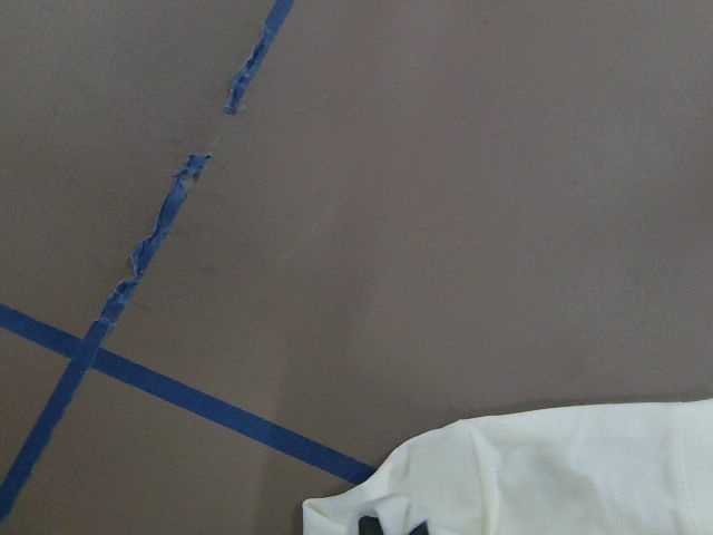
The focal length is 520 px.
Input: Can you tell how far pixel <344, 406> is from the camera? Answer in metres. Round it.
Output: Roughly 0.25 m.
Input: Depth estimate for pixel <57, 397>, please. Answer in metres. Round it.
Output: 0.24 m.
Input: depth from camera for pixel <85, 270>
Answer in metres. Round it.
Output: Estimated at 0.26 m.
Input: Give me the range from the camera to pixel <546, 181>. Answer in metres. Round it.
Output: I'd say 0.29 m.
